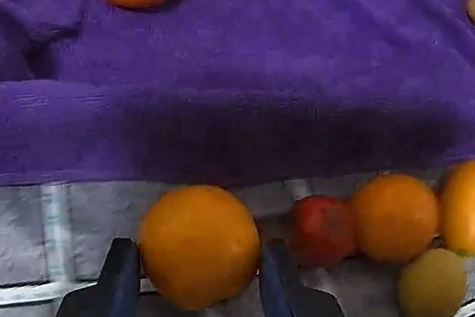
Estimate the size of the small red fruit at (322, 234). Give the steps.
Actual span ≈ 2.3 cm
Endpoints: (319, 195), (326, 267)
Apparent span = √((326 - 319)² + (267 - 195)²) = 72 px
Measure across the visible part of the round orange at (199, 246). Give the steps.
Actual span ≈ 3.3 cm
Endpoints: (183, 187), (216, 305)
Apparent span = √((216 - 183)² + (305 - 187)²) = 123 px
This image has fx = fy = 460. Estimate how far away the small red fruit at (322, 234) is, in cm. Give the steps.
Distance from the camera = focal length × actual span / apparent span = 460 × 2.3 / 72 = 14.7 cm
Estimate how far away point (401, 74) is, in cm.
20.3
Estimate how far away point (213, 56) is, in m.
0.18
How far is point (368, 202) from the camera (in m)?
0.14
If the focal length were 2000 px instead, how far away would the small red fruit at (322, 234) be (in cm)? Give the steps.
Distance from the camera = focal length × actual span / apparent span = 2000 × 2.3 / 72 = 63.9 cm
